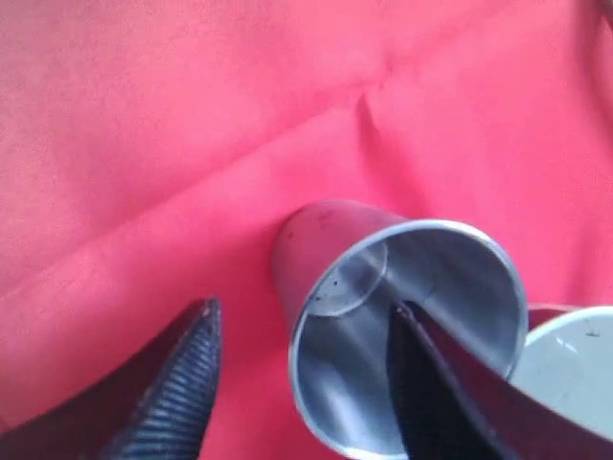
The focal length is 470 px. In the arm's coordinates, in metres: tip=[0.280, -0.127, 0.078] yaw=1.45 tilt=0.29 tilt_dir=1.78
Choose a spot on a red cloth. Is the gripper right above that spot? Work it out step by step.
Red cloth: at (169, 126)
Spot straight below the gripper: (253, 233)
Error right in the picture: about -0.031 m
Error up in the picture: about 0.045 m
Picture right, in the arm's axes = (cos(yaw), sin(yaw)) = (cos(1.45), sin(1.45)) = (0.121, 0.993)
Picture up, in the arm's axes = (-sin(yaw), cos(yaw)) = (-0.993, 0.121)
Move = error right * picture right + error up * picture up = -0.031 * (0.121, 0.993) + 0.045 * (-0.993, 0.121) = (-0.048, -0.025) m
New position = tip + move = (0.280, -0.127) + (-0.048, -0.025) = (0.232, -0.152) m
Length of the move = sqrt((-0.048)^2 + (-0.025)^2) = 0.054 m
Lined up (within 0.02 m)? 0.054 >= 0.02, so no
